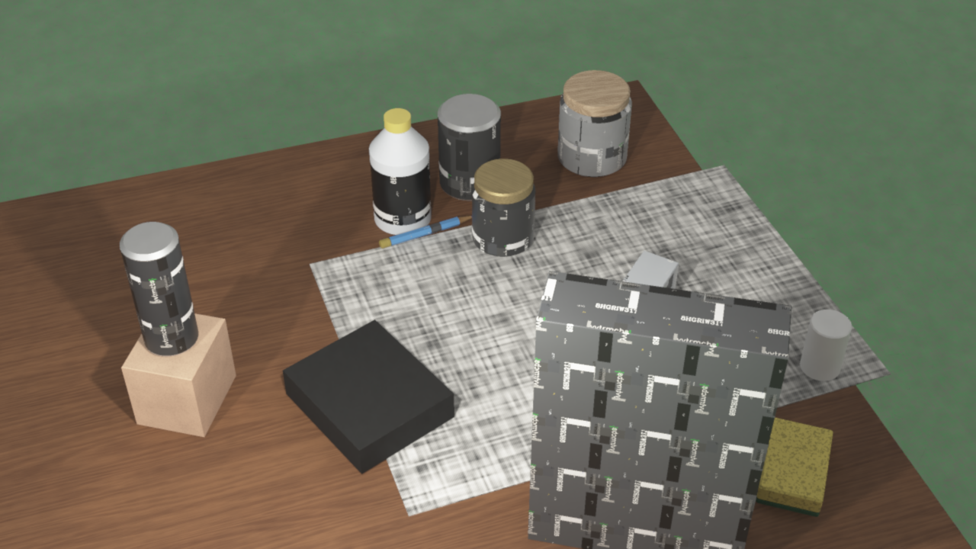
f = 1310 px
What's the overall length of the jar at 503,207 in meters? 0.11
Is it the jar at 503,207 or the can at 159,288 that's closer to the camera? can
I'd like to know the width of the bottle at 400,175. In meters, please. 0.07
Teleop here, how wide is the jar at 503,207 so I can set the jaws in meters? 0.07
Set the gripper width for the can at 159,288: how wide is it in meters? 0.05
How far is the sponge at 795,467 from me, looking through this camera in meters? 1.25
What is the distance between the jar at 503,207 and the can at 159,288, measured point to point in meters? 0.41
